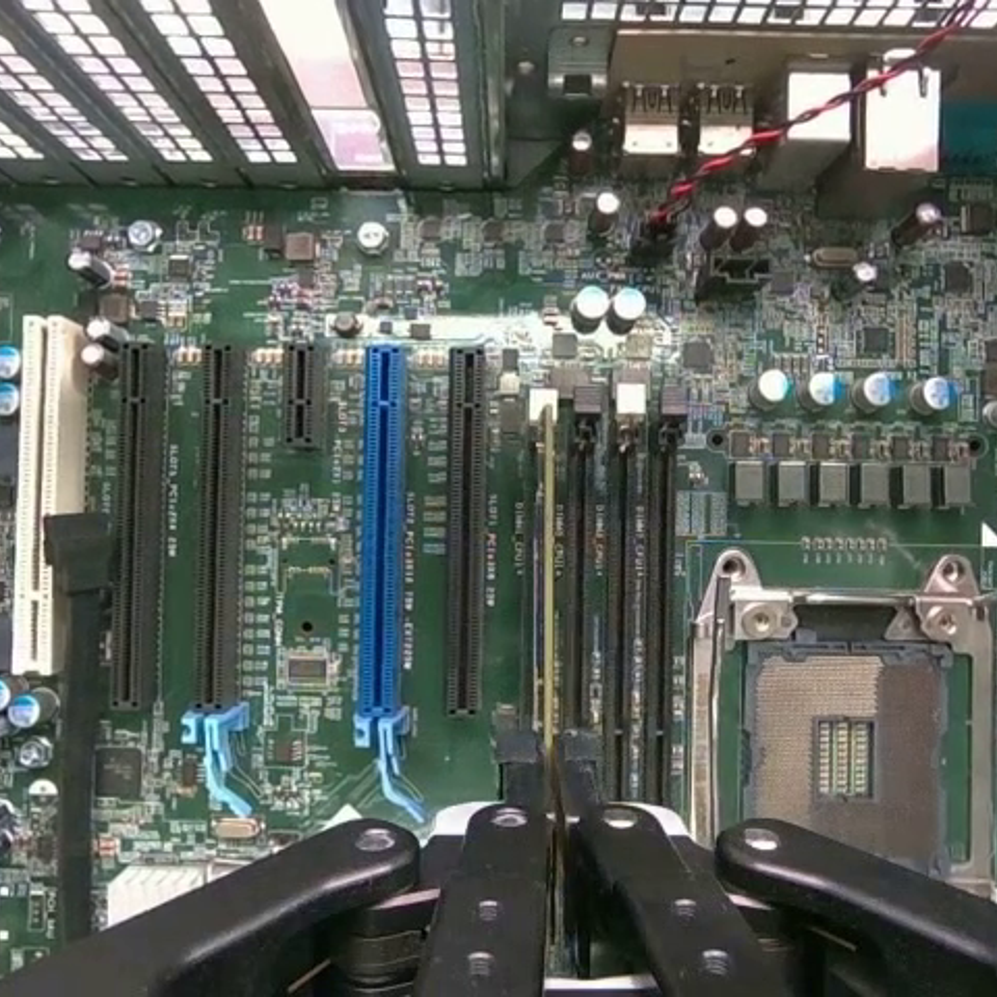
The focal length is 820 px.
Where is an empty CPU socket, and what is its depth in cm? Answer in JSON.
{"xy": [846, 728], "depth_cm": 20.4}
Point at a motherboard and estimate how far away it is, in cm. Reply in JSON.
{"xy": [304, 268], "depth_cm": 20.9}
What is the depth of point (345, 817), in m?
0.20
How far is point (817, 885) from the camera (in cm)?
9.2
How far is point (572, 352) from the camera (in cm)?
20.8
